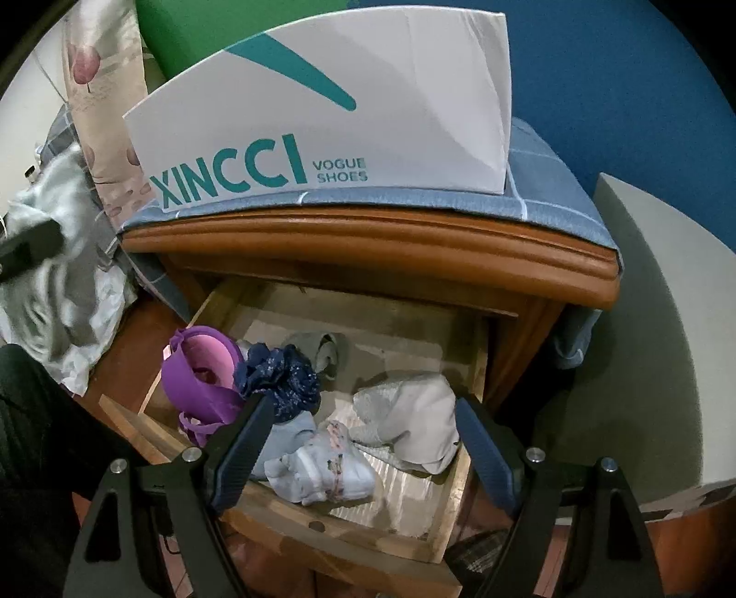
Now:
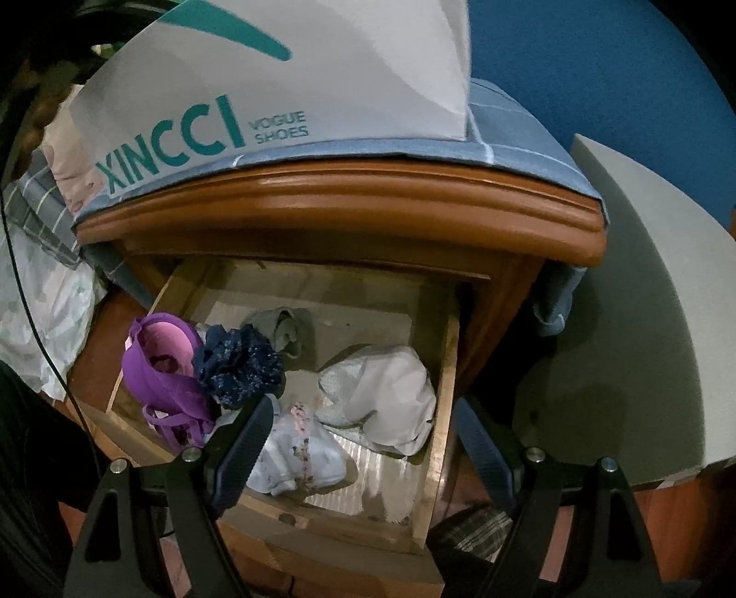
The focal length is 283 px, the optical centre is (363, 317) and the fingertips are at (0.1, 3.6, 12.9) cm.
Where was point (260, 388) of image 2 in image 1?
[298, 405]
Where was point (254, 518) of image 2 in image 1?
[285, 523]
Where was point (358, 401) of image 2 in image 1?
[391, 422]
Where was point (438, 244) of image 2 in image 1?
[473, 284]
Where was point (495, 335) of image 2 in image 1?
[519, 367]
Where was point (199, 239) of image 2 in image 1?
[251, 263]
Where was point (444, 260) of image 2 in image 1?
[475, 298]
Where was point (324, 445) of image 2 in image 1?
[356, 461]
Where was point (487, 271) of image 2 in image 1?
[515, 309]
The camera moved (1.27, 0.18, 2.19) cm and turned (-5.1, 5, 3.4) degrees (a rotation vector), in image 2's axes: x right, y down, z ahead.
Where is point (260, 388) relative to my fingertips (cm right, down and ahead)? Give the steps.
Match in image 1: (298, 405)
Lens distortion: too large to triangulate
Depth by eye ≈ 25.3 cm
Right of the camera ≈ -9.9 cm
Down from the camera ≈ 6.8 cm
From the fingertips = (right, down, depth) - fingertips = (-9.9, 6.8, 25.3) - (0.1, 3.6, 12.9) = (-10.0, 3.2, 12.4) cm
Between the fingers? no
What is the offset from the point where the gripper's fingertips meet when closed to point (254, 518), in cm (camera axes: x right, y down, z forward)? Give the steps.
Match in image 1: (285, 523)
Lens distortion: too large to triangulate
Depth by eye ≈ 15.2 cm
Right of the camera ≈ -7.7 cm
Down from the camera ≈ 14.2 cm
From the fingertips = (right, down, depth) - fingertips = (-7.7, 14.2, 15.2) - (0.1, 3.6, 12.9) = (-7.8, 10.6, 2.3) cm
Between the fingers? no
